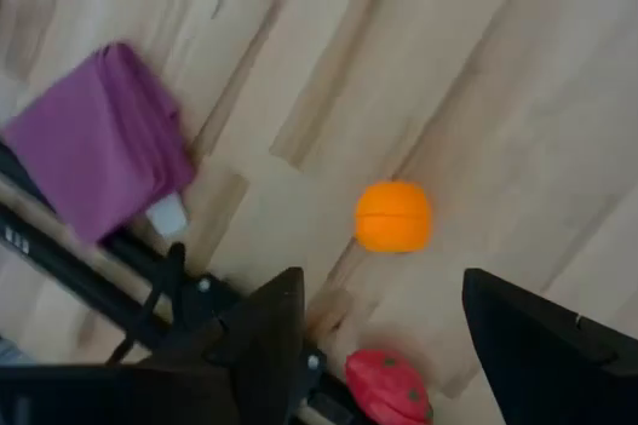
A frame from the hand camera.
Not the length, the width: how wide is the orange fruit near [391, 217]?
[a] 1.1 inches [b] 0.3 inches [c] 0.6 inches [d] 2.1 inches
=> d
